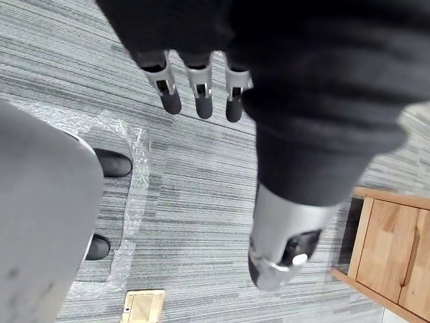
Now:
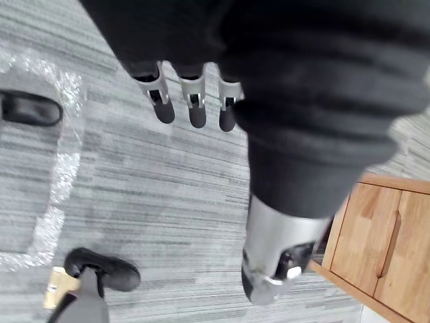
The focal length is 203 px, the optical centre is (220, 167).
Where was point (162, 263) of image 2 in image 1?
[210, 281]
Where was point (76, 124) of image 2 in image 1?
[143, 170]
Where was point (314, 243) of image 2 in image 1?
on the gripper
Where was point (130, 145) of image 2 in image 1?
[184, 182]
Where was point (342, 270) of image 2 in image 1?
[367, 280]
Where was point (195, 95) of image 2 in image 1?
on the gripper
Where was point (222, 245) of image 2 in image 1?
hidden
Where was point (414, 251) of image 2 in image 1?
out of view
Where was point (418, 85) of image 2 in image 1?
on the gripper
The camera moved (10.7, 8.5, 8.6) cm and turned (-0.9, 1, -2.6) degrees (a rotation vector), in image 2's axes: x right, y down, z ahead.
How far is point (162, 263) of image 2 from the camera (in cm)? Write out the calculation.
In image 1: (210, 281)
Lens distortion: small
With the camera's turn undone = (210, 281) rotated by (0.9, -1, 2.6) degrees = (201, 276)
Parallax in x = 201 - 162 = 39 px
Pixels from centre = 201 - 220 = -19 px
Depth = (focal length × move right - pixels from centre × move ahead) / parallax = (203 × 10.7 - (-19) × 8.6) / 39 = (2172.1 - (-163.4)) / 39 = 2335.5 / 39 = 59.9 cm
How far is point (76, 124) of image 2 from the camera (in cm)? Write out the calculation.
In image 1: (143, 170)
Lens distortion: small
With the camera's turn undone = (143, 170) rotated by (0.9, -1, 2.6) degrees = (139, 163)
Parallax in x = 139 - 76 = 63 px
Pixels from centre = 139 - 220 = -81 px
Depth = (focal length × move right - pixels from centre × move ahead) / parallax = (203 × 10.7 - (-81) × 8.6) / 63 = (2172.1 - (-696.6)) / 63 = 2868.7 / 63 = 45.5 cm
